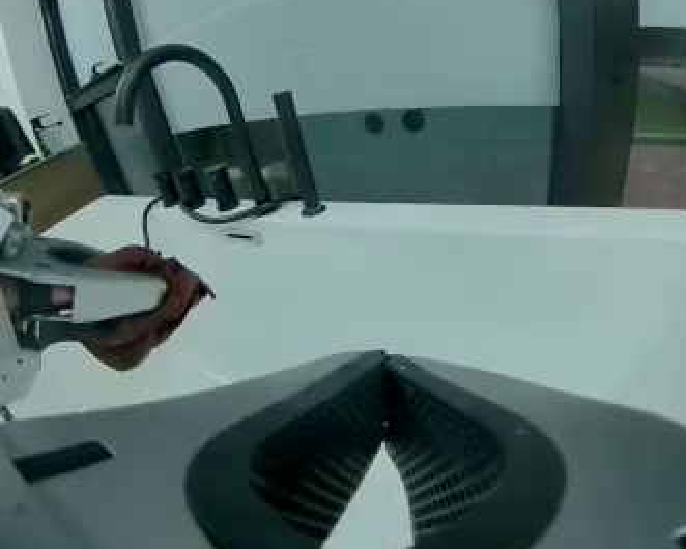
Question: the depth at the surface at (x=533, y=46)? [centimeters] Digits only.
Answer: 51.5

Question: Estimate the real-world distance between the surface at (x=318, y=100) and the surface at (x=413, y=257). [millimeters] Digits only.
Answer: 701

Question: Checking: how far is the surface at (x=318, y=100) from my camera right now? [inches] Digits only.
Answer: 34.0

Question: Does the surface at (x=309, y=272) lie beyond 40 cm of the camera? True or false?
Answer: true

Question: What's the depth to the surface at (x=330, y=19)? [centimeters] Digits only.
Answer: 67.8

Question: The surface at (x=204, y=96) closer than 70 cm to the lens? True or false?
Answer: false

